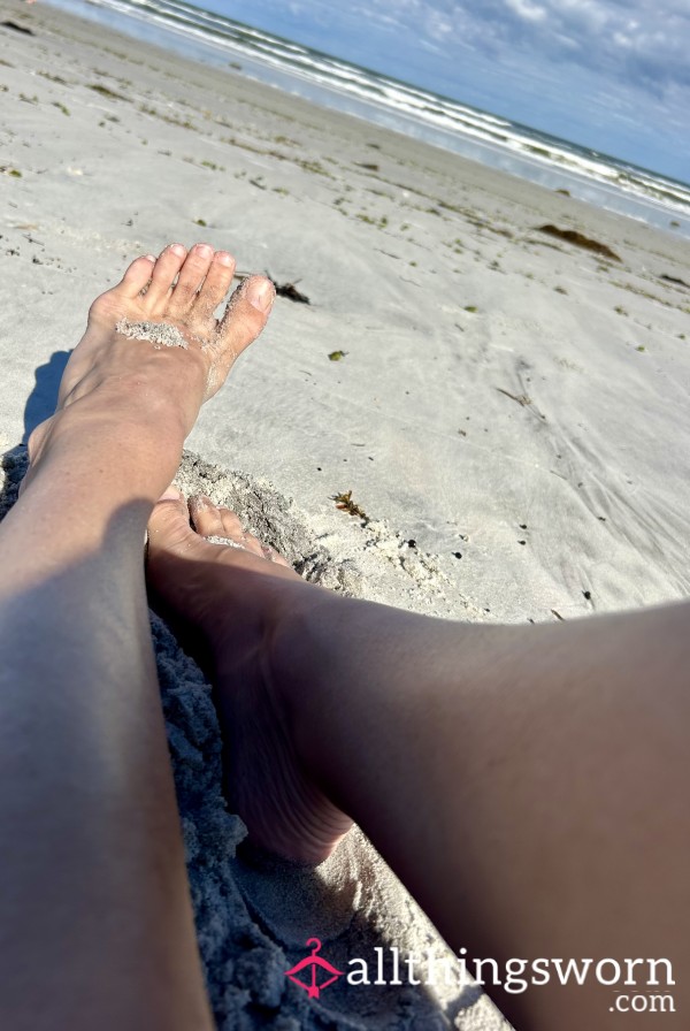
the dark debris on sand at pixel (x=580, y=241) distance from lens - 4.31 meters
